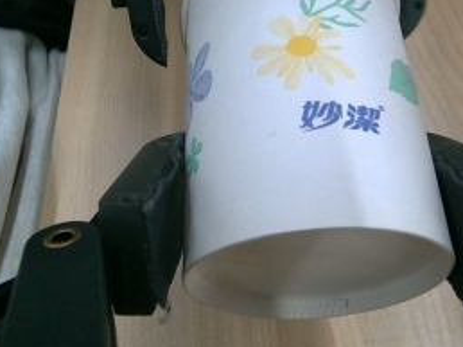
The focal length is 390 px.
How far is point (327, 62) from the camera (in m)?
0.077
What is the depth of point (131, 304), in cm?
7.1
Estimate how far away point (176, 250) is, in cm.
7.9
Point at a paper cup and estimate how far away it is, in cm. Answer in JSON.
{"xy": [318, 234], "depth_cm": 6.5}
